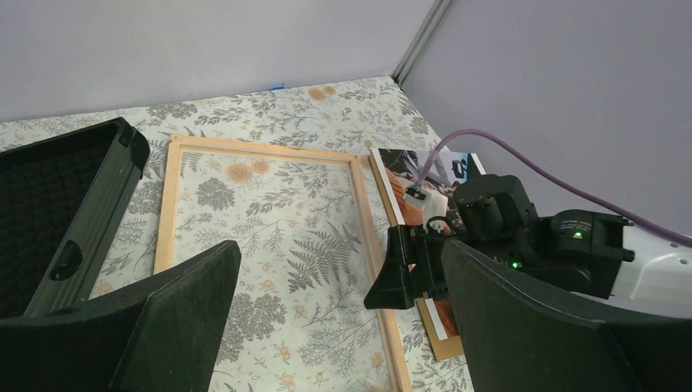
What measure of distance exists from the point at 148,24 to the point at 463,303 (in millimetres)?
574

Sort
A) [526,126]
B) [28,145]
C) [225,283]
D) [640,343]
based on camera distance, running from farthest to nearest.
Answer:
[526,126] > [28,145] > [225,283] > [640,343]

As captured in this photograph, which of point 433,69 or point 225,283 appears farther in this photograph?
point 433,69

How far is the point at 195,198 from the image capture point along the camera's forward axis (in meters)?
0.543

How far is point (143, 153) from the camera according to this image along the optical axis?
375 millimetres

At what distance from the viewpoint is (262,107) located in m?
0.702

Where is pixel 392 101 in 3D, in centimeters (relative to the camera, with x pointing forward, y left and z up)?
(87.9, -11.3, 24.6)

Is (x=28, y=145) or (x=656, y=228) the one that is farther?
(x=28, y=145)

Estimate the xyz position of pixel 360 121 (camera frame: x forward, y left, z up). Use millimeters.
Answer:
(789, -28, 176)

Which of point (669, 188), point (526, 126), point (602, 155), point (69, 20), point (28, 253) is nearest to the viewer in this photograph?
point (28, 253)

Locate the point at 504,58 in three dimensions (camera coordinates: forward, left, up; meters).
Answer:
(0.755, -0.340, 0.306)

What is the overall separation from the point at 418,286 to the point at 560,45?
22.31 inches

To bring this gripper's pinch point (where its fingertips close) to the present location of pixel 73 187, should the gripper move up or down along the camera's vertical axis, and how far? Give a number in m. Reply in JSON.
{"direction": "up", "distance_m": 0.031}

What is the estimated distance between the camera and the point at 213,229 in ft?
1.722

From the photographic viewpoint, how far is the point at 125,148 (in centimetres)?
35.1

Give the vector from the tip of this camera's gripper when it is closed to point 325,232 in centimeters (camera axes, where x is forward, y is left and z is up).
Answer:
(44.7, 3.6, -3.6)

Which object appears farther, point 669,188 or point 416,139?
point 416,139

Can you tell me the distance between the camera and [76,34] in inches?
17.99

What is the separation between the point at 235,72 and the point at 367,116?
303 mm

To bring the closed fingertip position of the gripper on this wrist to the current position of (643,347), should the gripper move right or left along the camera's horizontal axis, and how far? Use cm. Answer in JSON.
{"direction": "right", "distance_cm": 4.5}

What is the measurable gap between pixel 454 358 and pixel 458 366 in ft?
0.041

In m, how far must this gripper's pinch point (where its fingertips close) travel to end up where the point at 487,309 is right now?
0.065

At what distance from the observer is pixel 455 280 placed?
13.2cm

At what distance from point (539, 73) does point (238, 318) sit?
725 millimetres

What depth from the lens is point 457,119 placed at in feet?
2.919

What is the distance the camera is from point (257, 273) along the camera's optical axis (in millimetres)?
514

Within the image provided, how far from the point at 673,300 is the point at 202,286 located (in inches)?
15.85
